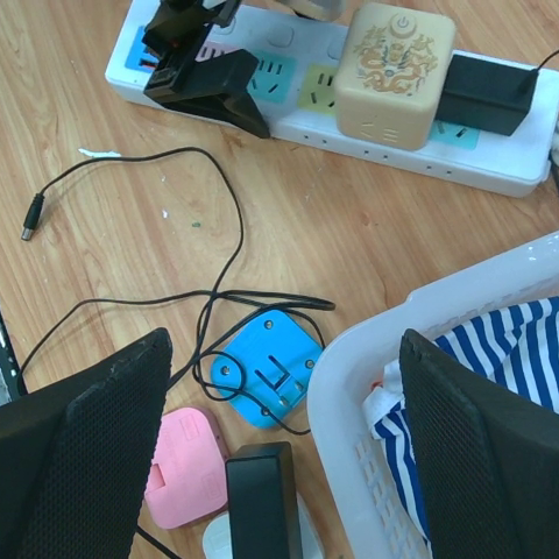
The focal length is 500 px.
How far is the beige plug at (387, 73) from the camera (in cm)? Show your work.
Actual span ~ 5.5 cm
Endpoints: (340, 62), (442, 87)
Apparent span = sqrt((442 - 340)**2 + (87 - 62)**2) = 105 px
Depth = focal length * actual span / apparent span = 500 * 5.5 / 105 = 26.2 cm
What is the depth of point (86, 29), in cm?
39.1
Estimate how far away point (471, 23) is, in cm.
35.9
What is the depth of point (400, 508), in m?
0.245
